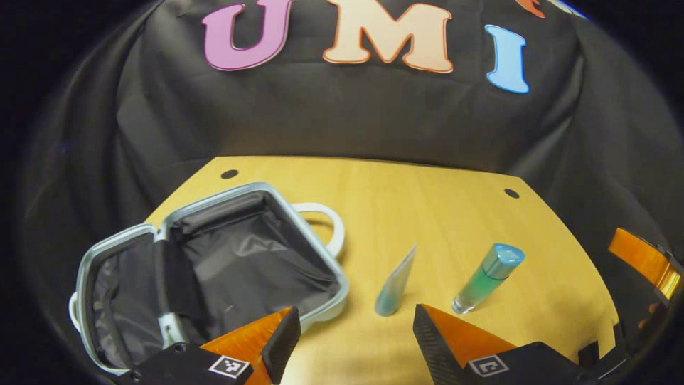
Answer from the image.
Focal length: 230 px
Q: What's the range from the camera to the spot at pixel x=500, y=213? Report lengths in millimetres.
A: It's about 471 millimetres away.
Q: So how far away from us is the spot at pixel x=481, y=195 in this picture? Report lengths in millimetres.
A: Its depth is about 538 millimetres.
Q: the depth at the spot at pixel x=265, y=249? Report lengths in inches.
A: Depth: 13.5 inches.
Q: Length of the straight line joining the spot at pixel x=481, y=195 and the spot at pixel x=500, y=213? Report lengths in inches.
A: About 3.3 inches.
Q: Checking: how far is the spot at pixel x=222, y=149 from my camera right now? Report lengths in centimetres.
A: 66.8 centimetres.
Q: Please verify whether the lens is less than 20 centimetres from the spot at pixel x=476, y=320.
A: Nope
